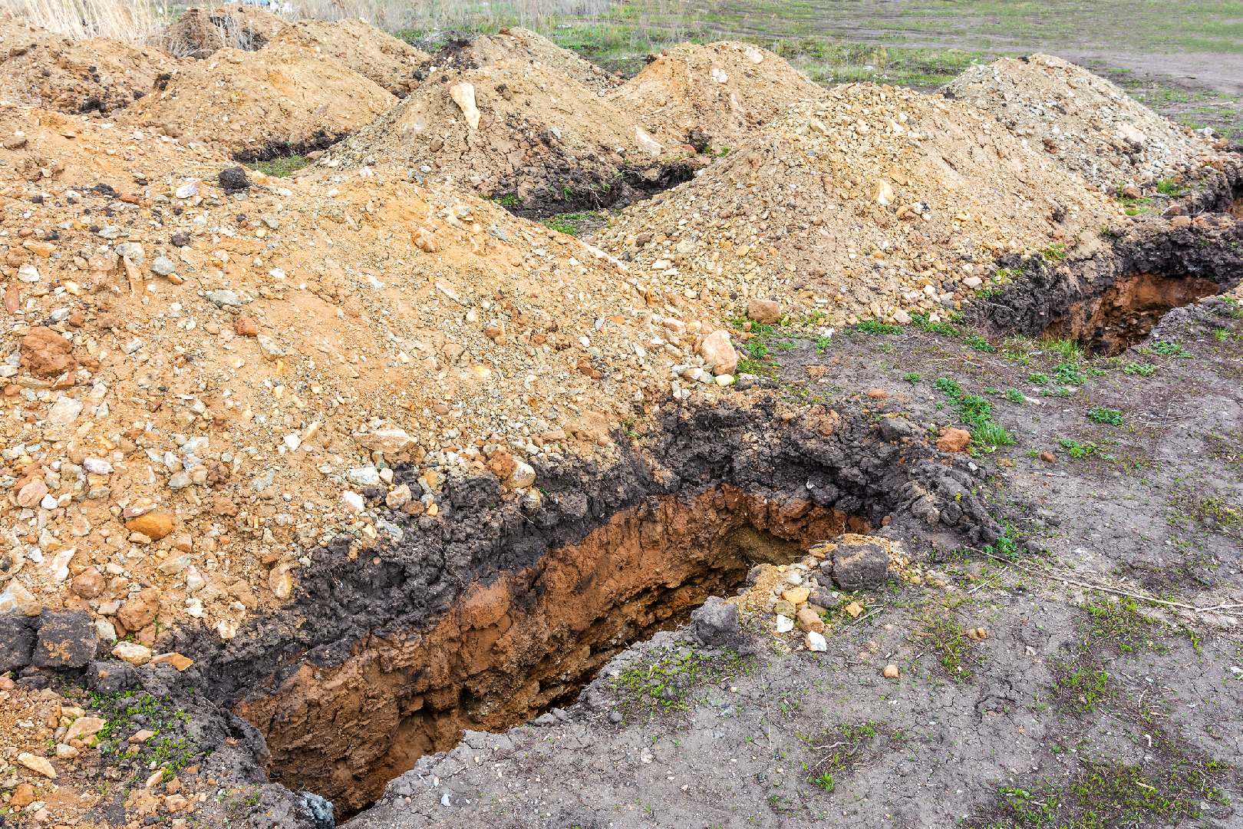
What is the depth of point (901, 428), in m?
5.926
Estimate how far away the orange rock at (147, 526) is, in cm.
434.4
